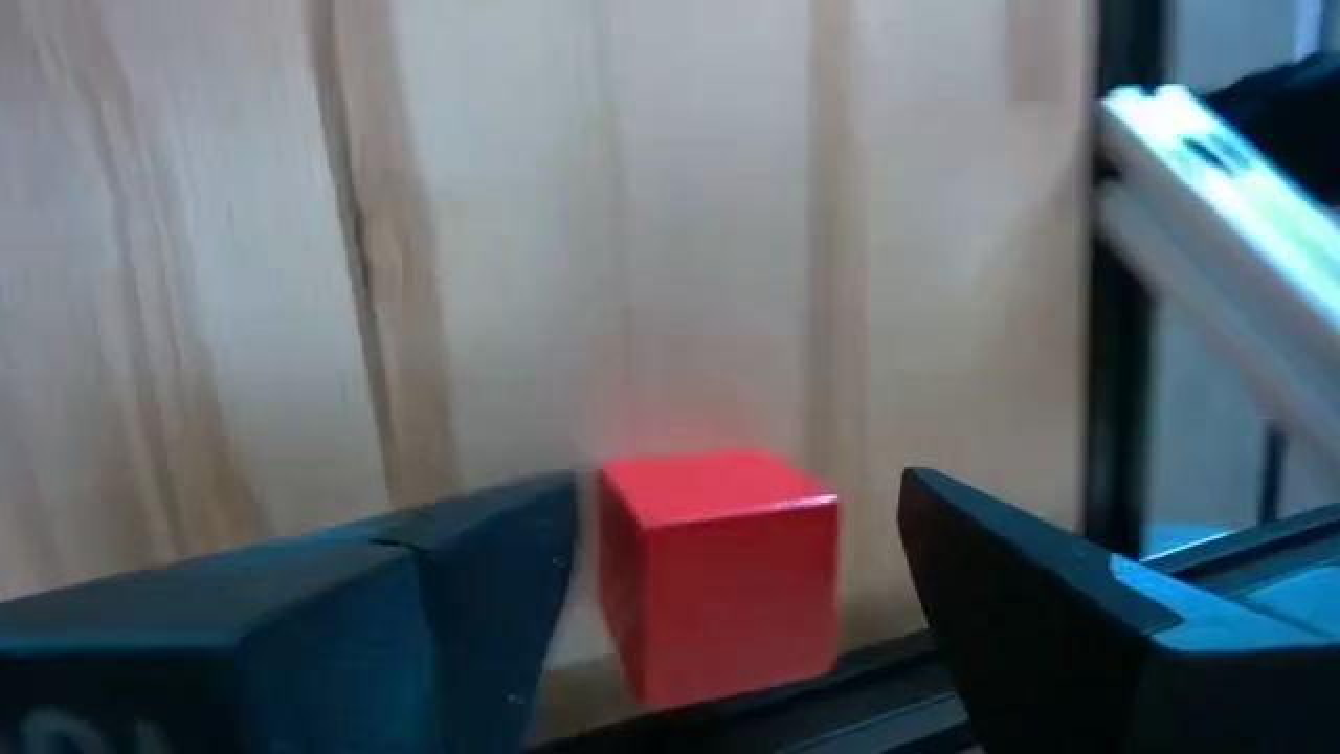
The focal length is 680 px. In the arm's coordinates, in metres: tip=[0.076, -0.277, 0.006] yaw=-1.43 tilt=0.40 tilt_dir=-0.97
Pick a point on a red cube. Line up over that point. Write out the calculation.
Red cube: pixel (719, 566)
Going straight down, the gripper lands at: (739, 502)
Error right in the picture ≈ -0.011 m
Error up in the picture ≈ -0.001 m
Picture right, in the arm's axes = (cos(yaw), sin(yaw)) = (cos(-1.43), sin(-1.43)) = (0.140, -0.990)
Picture up, in the arm's axes = (-sin(yaw), cos(yaw)) = (0.990, 0.140)
Move = error right · picture right + error up · picture up = -0.011 · (0.140, -0.990) + (-0.001) · (0.990, 0.140) = (-0.003, 0.011) m
Goal = tip + move = (0.076, -0.277) + (-0.003, 0.011) = (0.073, -0.266) m
Distance to move = √((-0.003)² + 0.011²) = 0.011 m
Lined up already (within 0.02 m)? 0.011 < 0.02, so yes
